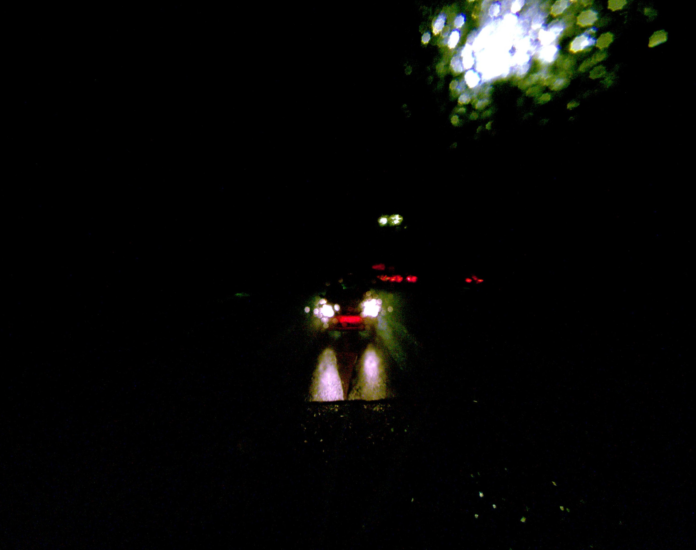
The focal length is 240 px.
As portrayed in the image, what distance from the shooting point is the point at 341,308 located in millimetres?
6336

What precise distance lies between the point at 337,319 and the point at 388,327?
2.19m

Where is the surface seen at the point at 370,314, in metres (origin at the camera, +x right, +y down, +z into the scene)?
(0.57, 0.97, 6.58)

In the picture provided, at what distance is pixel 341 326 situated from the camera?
6.24 m

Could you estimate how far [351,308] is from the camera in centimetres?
622

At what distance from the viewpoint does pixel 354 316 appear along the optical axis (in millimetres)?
6215

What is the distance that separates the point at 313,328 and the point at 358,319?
2.22 meters

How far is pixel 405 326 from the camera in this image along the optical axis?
304 inches

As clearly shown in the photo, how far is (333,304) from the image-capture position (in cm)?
668

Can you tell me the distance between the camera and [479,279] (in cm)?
2658

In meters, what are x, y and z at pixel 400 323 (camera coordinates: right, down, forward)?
(1.74, 1.54, 8.30)

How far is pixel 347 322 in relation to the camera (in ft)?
20.3

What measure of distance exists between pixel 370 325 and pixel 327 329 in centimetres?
118

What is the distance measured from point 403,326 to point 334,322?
2.74 metres

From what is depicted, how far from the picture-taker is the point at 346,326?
6286mm

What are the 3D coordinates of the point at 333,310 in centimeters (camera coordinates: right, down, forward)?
(-43, 87, 644)
